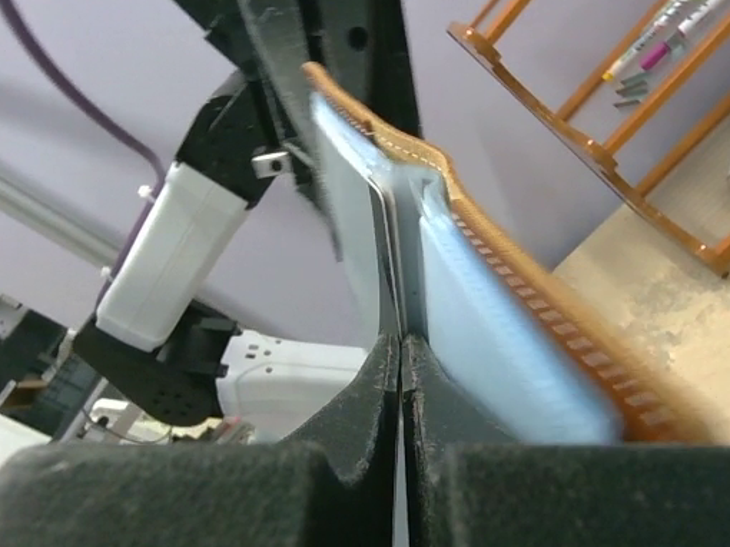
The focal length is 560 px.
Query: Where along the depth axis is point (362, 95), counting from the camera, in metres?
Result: roughly 0.211 m
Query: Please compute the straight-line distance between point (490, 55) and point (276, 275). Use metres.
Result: roughly 0.425 m
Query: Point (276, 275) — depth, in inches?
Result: roughly 30.8 in
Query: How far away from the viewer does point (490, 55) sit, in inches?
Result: roughly 18.7 in
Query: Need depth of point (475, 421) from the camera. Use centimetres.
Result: roughly 8.7 cm
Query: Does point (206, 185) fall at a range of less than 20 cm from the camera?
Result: no
